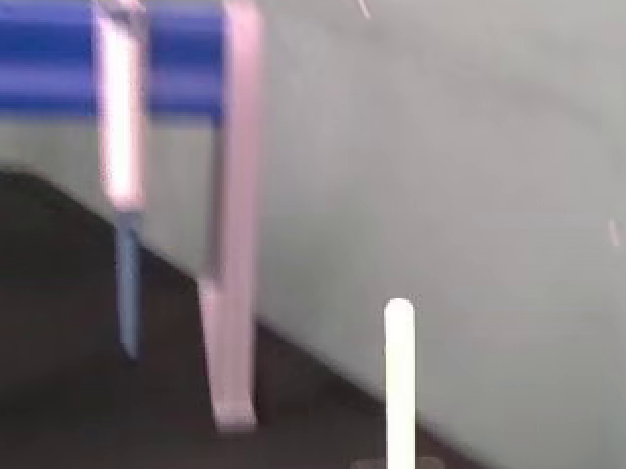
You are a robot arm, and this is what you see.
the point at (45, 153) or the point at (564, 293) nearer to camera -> point at (564, 293)
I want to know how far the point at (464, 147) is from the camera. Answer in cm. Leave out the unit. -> 80.6
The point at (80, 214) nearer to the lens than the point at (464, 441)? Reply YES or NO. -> YES
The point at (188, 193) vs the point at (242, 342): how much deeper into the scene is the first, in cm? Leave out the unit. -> 60.6
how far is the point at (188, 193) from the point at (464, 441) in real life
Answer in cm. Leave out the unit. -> 50.9
